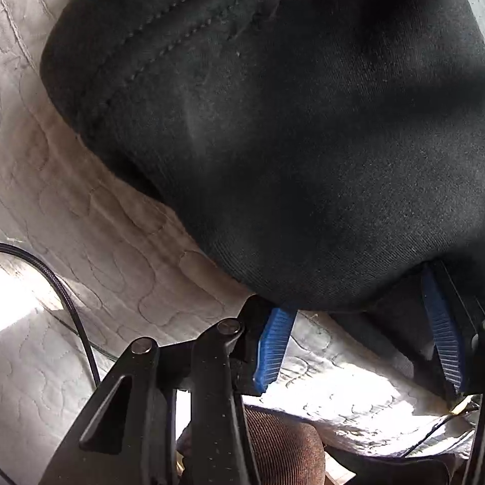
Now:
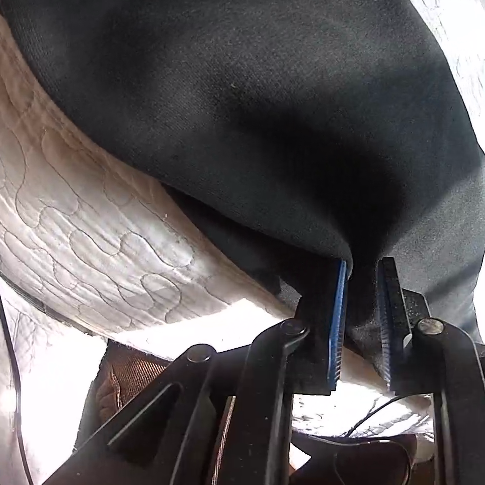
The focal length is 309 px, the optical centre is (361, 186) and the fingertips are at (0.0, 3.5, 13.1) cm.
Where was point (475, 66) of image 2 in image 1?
out of view
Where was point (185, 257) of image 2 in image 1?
[323, 343]
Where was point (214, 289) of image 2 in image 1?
[340, 362]
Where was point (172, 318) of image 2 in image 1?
[293, 383]
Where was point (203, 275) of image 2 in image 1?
[333, 354]
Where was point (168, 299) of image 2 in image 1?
[295, 371]
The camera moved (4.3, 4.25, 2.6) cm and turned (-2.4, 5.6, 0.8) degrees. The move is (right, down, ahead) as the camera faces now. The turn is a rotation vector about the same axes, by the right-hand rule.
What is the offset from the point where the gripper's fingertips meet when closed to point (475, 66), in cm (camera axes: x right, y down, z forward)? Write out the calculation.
Same point in image 1: out of view, so can't triangulate
Depth ≈ 22.3 cm
Right of the camera ≈ 9.1 cm
Down from the camera ≈ -9.6 cm
From the fingertips = (right, down, depth) − fingertips = (9.1, -9.6, 22.3) − (0.0, 3.5, 13.1) = (9.1, -13.1, 9.2) cm
Is that point where the fingertips would close? no
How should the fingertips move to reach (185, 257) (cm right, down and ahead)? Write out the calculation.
Same point in image 1: (323, 343)
Lens distortion: too large to triangulate
Depth ≈ 11.5 cm
Right of the camera ≈ -7.6 cm
Down from the camera ≈ 3.1 cm
From the fingertips = (right, down, depth) − fingertips = (-7.6, 3.1, 11.5) − (0.0, 3.5, 13.1) = (-7.6, -0.4, -1.6) cm
Is that point where the fingertips would close? no
